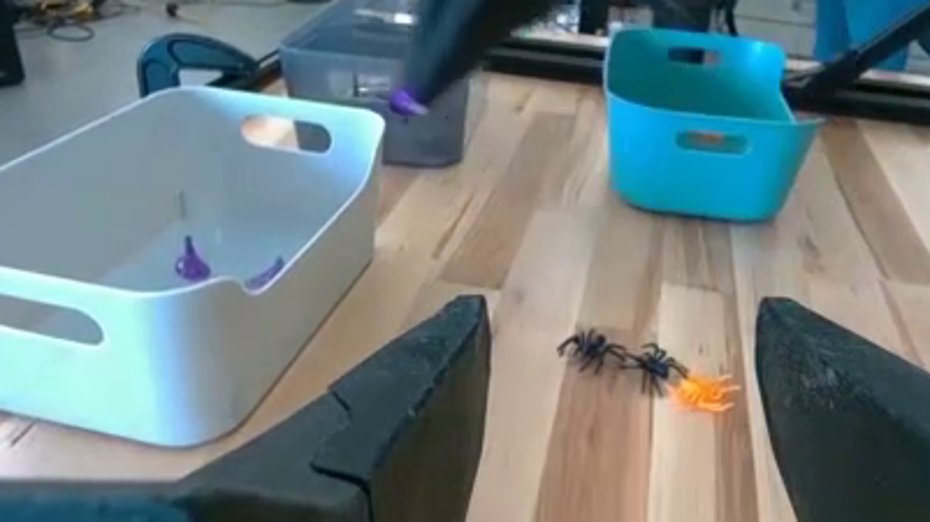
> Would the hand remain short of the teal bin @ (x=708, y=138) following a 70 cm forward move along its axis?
No.
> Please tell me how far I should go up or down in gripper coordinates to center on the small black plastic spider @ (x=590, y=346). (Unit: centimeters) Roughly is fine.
down 14
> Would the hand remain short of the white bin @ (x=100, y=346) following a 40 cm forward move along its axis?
No.
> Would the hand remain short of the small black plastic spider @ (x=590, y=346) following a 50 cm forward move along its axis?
No.
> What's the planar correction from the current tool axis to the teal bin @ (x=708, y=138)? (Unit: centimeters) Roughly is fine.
right 8, down 7
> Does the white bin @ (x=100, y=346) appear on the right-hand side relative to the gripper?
No.
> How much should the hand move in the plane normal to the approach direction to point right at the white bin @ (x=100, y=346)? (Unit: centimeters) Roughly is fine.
left 18, down 9
